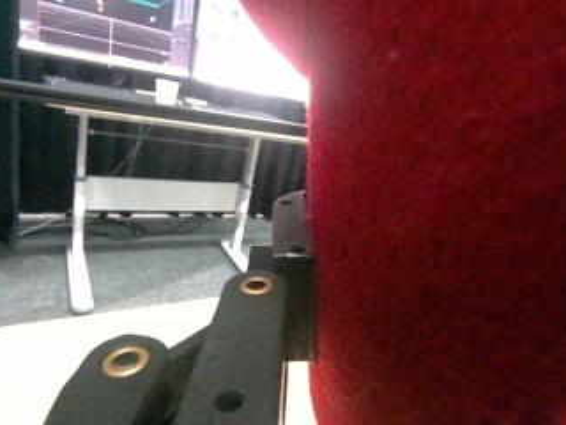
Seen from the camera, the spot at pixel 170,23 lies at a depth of 4.9 ft.
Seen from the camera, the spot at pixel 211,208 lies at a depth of 6.0 ft.
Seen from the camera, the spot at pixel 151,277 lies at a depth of 5.3 ft.
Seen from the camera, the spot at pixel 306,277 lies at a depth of 0.3 ft.
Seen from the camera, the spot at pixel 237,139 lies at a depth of 6.7 ft.
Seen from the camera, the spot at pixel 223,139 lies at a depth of 6.5 ft.
